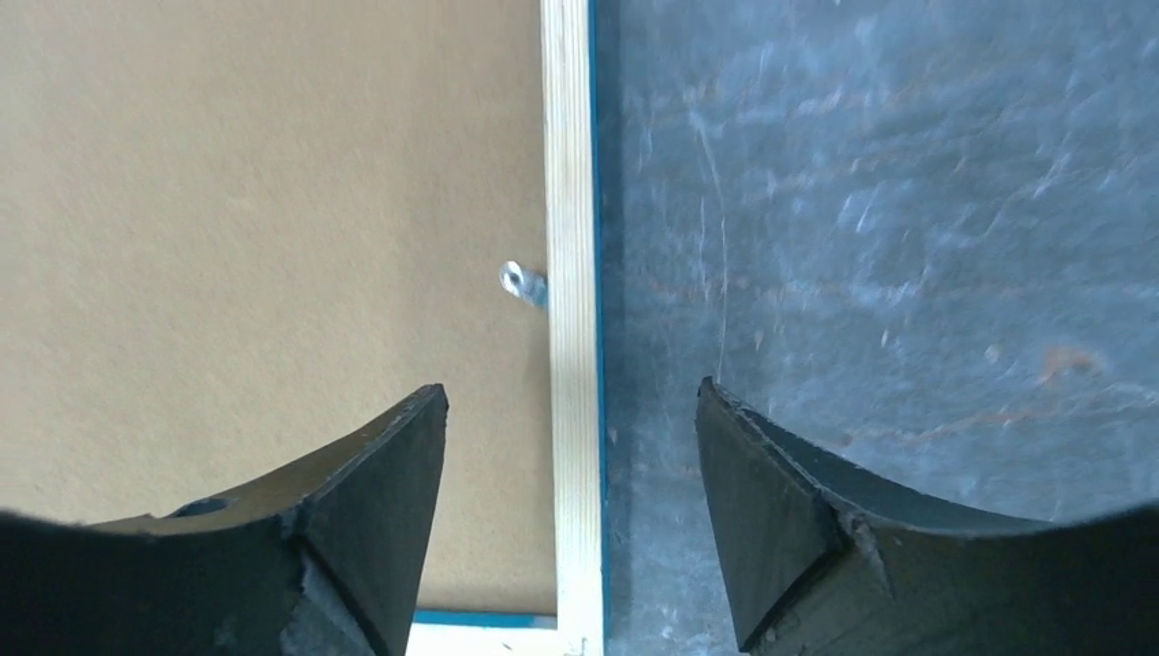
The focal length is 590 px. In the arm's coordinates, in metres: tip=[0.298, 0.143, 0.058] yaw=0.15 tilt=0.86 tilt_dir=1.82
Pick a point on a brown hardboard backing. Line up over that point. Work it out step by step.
Brown hardboard backing: at (271, 183)
Where the gripper would land: (586, 378)
Error right in the image ≈ -0.107 m
Error up in the image ≈ 0.066 m
Image right, in the arm's axes = (cos(yaw), sin(yaw)) = (cos(0.15), sin(0.15)) = (0.989, 0.149)
Image up, in the arm's axes = (-sin(yaw), cos(yaw)) = (-0.149, 0.989)
Move = error right × image right + error up × image up = -0.107 × (0.989, 0.149) + 0.066 × (-0.149, 0.989) = (-0.116, 0.049) m
Goal = tip + move = (0.298, 0.143) + (-0.116, 0.049) = (0.182, 0.192) m
Distance to move = √((-0.116)² + 0.049²) = 0.126 m
Lined up before the move (within 0.02 m)? 0.126 ≥ 0.02, so no
